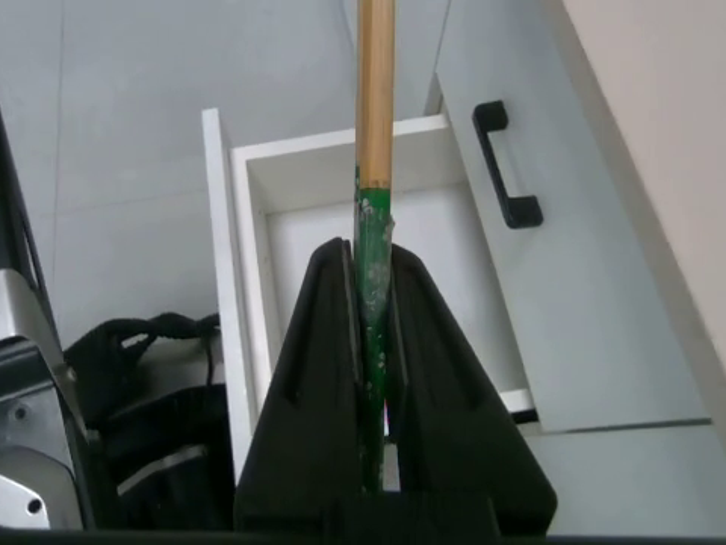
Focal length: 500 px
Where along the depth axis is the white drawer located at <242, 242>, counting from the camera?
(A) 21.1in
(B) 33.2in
(A)
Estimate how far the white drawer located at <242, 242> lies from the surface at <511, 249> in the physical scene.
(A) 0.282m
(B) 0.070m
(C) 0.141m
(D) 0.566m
(A)
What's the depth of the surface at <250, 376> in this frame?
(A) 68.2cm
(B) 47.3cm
(B)
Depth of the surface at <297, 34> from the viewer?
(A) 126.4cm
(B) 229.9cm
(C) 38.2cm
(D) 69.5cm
(A)
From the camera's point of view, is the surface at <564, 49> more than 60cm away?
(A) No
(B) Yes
(A)
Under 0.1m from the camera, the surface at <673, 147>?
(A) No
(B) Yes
(A)
